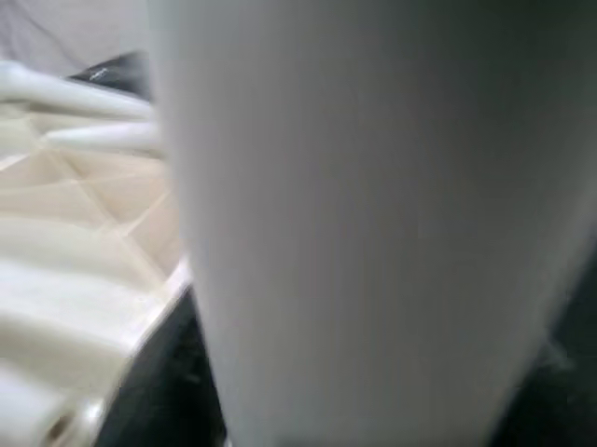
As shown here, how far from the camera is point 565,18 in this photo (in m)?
0.040

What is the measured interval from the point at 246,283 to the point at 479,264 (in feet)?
0.107

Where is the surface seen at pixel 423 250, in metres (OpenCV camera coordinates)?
(0.016, 0.004, 0.049)

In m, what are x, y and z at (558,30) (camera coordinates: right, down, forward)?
(0.028, -0.020, 0.041)

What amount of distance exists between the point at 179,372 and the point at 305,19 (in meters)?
0.055

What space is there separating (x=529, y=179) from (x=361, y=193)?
0.021 m

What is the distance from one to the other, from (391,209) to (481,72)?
0.060ft

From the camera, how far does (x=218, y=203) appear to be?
55 mm

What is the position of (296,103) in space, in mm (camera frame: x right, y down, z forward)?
(0, -14, 45)

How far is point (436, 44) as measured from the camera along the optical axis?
0.041 metres

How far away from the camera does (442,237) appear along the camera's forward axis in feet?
0.160

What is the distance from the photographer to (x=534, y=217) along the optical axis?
5.0cm

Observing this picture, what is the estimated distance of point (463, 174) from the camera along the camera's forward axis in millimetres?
46

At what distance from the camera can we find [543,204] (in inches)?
1.94

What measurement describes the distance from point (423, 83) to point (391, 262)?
2.2cm

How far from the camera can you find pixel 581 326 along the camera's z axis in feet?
0.202

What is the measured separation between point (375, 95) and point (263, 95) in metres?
0.013

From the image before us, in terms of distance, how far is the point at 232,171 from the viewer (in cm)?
5.2
